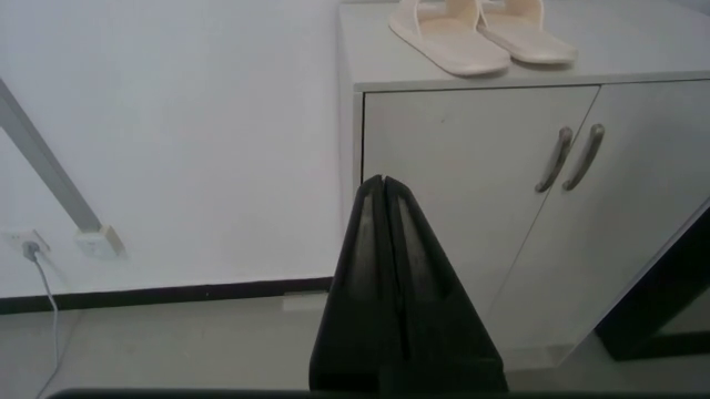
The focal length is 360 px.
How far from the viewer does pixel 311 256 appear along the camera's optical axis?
960 millimetres

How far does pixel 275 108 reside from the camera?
68.8 cm

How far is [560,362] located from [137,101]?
1.179 m

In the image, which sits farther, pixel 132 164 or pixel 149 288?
pixel 149 288

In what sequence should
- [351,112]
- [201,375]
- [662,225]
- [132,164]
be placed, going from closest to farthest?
[351,112] → [662,225] → [132,164] → [201,375]

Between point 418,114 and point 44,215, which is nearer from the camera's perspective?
point 418,114

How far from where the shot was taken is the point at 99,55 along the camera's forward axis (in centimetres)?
60.2

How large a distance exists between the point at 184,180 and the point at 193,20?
0.323 metres

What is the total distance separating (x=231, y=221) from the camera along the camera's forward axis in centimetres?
85.1

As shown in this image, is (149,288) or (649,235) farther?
(149,288)

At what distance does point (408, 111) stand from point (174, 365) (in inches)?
35.12

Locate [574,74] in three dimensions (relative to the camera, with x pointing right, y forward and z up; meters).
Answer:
(0.243, 0.388, 0.140)

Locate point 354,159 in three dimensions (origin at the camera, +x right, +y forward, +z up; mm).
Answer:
(4, 418, 52)

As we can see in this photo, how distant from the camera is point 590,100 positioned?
40.9cm

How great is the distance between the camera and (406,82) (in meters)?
0.368

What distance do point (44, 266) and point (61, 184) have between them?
0.983 ft

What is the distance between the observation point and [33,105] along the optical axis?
2.108ft

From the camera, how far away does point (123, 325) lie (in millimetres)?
975

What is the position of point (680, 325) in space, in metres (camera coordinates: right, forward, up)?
(0.762, 0.821, -0.280)

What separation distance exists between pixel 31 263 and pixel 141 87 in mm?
586

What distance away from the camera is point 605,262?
0.621 meters

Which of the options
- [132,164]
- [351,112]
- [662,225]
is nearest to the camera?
[351,112]

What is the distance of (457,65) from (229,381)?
2.902 ft
